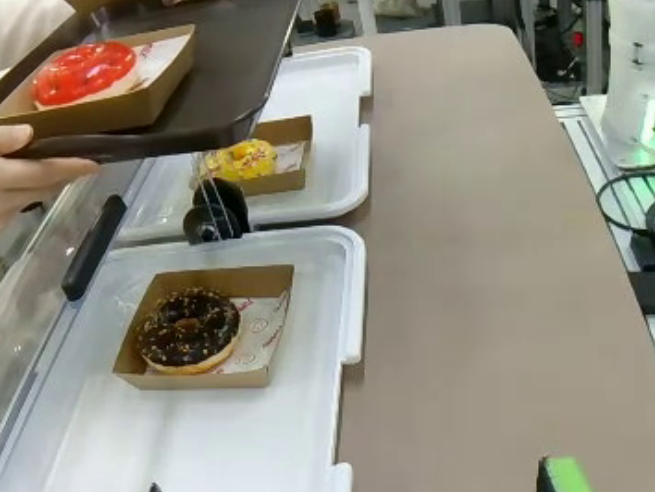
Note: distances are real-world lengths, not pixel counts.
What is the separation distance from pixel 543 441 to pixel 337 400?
159mm

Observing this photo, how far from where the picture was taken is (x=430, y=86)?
937mm

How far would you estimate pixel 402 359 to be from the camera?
544 mm

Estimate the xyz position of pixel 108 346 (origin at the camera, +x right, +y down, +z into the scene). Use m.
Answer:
(-0.208, 0.094, 0.609)

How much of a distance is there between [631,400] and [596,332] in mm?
76

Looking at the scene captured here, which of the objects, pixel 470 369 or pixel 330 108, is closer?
pixel 470 369

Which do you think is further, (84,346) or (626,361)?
(84,346)

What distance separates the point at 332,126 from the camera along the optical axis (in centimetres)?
87.3

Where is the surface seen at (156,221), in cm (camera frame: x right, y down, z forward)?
(-19.4, -3.0, 74.4)

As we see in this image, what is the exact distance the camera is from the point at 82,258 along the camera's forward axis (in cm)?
38.1

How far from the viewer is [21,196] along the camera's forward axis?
0.426 m

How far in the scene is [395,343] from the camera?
560 millimetres

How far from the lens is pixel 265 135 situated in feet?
2.828

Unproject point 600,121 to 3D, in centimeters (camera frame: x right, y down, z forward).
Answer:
(46.2, -21.6, 106.3)

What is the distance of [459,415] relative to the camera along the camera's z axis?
491mm

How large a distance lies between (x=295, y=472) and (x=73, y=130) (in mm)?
295

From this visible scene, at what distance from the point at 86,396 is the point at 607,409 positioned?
44.0cm

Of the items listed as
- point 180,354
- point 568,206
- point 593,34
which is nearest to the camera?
point 180,354

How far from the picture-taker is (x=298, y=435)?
0.492 metres

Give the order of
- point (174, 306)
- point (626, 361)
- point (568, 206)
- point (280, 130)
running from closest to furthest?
1. point (626, 361)
2. point (174, 306)
3. point (568, 206)
4. point (280, 130)

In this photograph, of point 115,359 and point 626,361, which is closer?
point 626,361

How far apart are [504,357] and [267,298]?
222 millimetres

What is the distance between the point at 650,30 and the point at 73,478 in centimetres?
92.6
